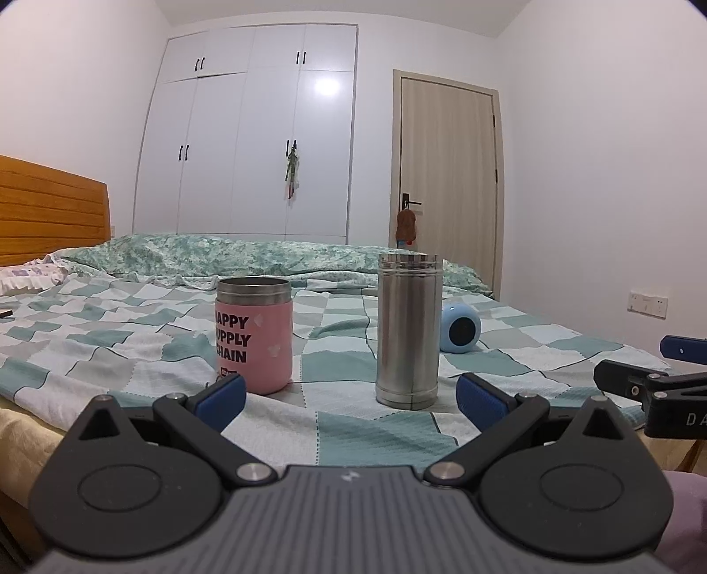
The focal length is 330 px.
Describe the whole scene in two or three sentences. A black gripper with blue pads faces a bed in a white-walled bedroom. A pink cup with a metal rim, a shiny metal cylinder and a small rounded blue and white object stand on the bed. Behind the bed are a tall white wardrobe and a closed light wood door.
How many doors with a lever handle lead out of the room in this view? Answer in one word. One
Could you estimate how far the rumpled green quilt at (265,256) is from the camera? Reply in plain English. The rumpled green quilt at (265,256) sits about 1.19 metres away.
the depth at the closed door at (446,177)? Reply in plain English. That's 2.34 metres.
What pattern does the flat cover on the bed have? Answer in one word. Checked
